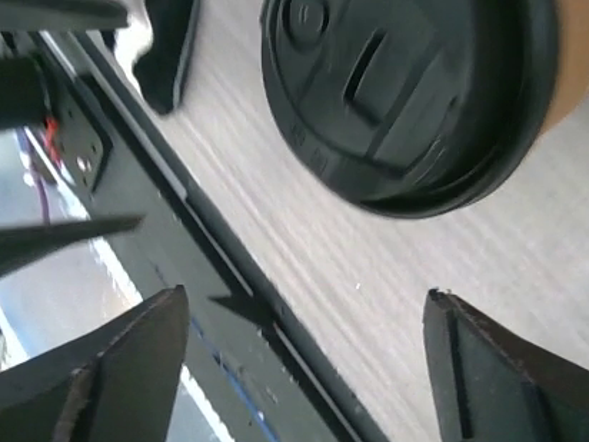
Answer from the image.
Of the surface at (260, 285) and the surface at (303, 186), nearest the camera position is the surface at (303, 186).
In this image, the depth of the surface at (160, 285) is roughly forty-five centimetres.
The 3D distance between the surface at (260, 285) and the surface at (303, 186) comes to ten centimetres.
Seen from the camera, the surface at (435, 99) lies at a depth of thirteen centimetres.
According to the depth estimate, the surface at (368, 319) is thirty-one centimetres from the camera.
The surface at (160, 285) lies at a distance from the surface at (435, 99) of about thirty-six centimetres.
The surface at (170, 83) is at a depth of thirty-six centimetres.
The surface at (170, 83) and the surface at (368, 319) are nineteen centimetres apart.
